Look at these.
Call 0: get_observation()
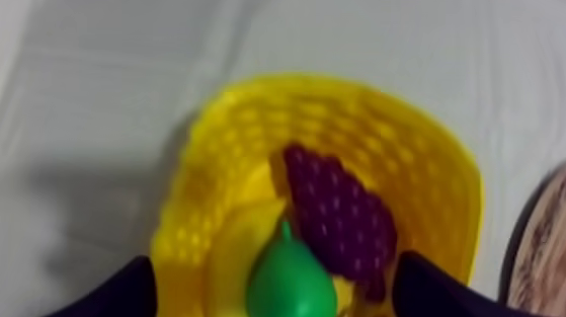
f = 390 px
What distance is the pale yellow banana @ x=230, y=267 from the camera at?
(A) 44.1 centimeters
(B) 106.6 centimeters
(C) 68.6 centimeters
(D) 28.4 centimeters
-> D
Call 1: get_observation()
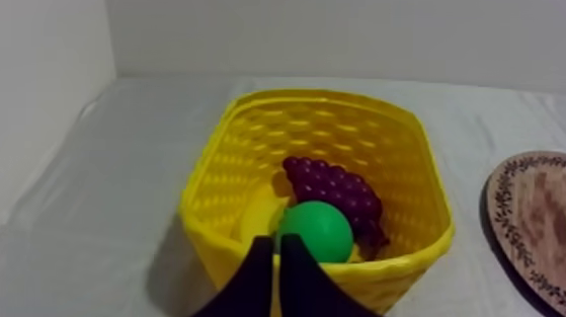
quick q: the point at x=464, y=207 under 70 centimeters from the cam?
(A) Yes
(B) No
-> A
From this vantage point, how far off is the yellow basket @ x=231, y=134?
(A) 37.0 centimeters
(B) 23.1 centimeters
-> A
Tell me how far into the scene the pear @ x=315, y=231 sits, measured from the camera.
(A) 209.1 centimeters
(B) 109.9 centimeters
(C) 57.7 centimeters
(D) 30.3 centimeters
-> D
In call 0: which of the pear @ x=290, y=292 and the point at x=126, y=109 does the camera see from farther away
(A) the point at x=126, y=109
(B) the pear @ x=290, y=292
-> A
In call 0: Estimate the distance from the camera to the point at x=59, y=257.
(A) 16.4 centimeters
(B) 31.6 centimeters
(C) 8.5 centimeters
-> B
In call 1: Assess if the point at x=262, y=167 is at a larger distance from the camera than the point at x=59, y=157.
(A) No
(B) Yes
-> A
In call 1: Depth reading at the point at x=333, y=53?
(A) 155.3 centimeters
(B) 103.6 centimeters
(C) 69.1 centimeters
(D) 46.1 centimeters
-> C
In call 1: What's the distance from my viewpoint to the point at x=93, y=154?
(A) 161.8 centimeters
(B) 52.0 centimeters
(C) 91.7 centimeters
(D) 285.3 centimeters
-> B
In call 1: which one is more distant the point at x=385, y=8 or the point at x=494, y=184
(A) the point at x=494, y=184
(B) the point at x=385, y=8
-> B
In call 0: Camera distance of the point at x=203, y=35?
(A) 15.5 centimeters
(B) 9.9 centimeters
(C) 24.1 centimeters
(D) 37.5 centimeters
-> D
